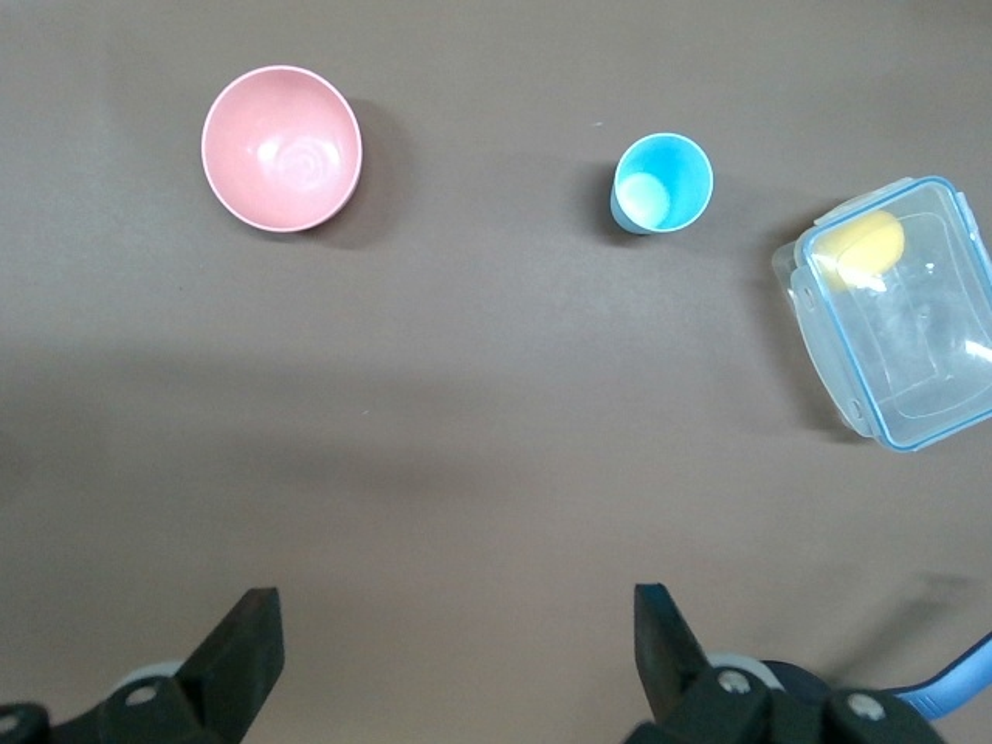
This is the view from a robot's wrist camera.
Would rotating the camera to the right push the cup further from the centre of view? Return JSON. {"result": "no"}
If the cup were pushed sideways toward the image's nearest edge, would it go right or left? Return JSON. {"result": "right"}
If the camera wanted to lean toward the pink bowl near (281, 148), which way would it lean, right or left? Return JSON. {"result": "left"}
